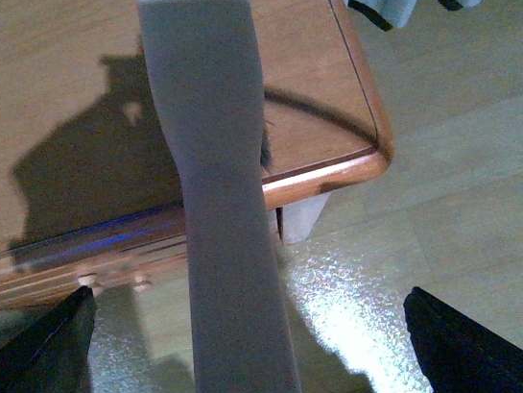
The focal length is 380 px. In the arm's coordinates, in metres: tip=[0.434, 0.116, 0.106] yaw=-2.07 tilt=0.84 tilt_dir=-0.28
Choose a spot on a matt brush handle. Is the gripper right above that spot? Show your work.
Matt brush handle: at (216, 221)
Spot straight below the gripper: (245, 302)
Offset right in the image ≈ -0.007 m
Offset up in the image ≈ 0.020 m
Image right, in the arm's axes = (cos(yaw), sin(yaw)) = (cos(-2.07), sin(-2.07)) = (-0.479, -0.878)
Image up, in the arm's axes = (-sin(yaw), cos(yaw)) = (0.878, -0.479)
Move = offset right × image right + offset up × image up = -0.007 × (-0.479, -0.878) + 0.020 × (0.878, -0.479) = (0.021, -0.003) m
Target = tip + move = (0.434, 0.116) + (0.021, -0.003) = (0.455, 0.113) m
Length of the move = √(0.021² + (-0.003)²) = 0.021 m
Lined up (within 0.02 m)? 0.021 ≥ 0.02, so no
